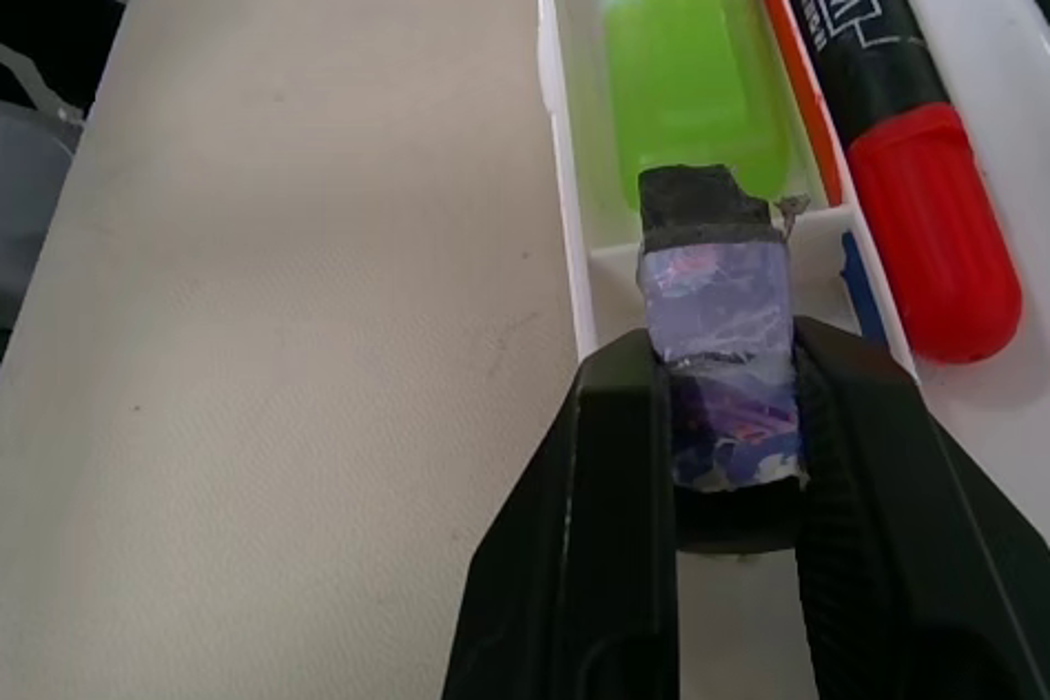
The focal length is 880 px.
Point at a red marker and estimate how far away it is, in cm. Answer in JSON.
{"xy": [907, 145], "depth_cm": 12.3}
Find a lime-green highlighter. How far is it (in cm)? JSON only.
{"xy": [698, 91], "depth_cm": 13.4}
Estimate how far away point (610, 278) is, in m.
0.128
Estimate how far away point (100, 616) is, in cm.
12.2
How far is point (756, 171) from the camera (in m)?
0.129
